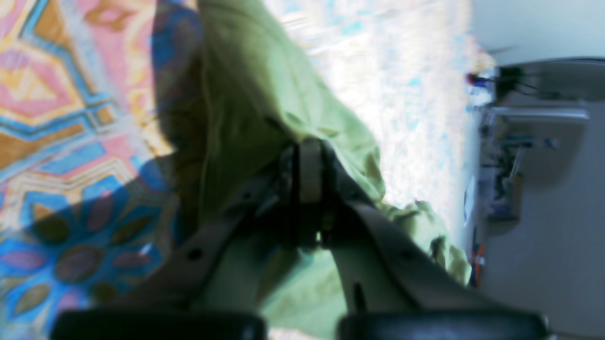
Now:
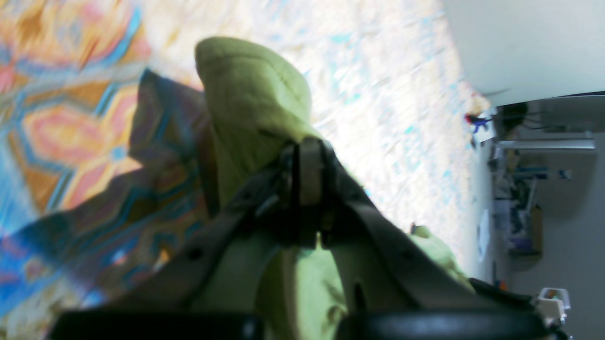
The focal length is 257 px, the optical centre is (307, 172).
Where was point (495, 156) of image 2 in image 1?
[486, 122]
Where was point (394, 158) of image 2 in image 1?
[393, 113]
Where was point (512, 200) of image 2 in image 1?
[497, 167]
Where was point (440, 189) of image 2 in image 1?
[436, 152]
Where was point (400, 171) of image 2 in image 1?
[398, 128]
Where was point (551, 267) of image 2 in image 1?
[525, 232]
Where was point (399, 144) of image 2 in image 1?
[399, 97]
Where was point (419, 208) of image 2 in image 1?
[414, 171]
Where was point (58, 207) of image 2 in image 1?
out of view
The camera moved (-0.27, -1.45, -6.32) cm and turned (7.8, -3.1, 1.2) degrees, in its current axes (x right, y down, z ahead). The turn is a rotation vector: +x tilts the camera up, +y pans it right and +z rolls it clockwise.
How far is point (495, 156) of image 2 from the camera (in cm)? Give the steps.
Same point in image 1: (486, 122)
Lens distortion: small
With the camera's turn undone = (486, 122) rotated by (-7.8, 3.1, -1.2) degrees = (503, 152)
Shift in x = 503 - 495 = 8 px, too small to triangulate
Estimated depth ≈ 123.0 cm
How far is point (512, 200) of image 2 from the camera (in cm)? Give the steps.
Same point in image 1: (497, 167)
Lens distortion: small
With the camera's turn undone = (497, 167) rotated by (-7.8, 3.1, -1.2) degrees = (521, 198)
Shift in x = 521 - 512 = 9 px, too small to triangulate
Estimated depth ≈ 147.0 cm
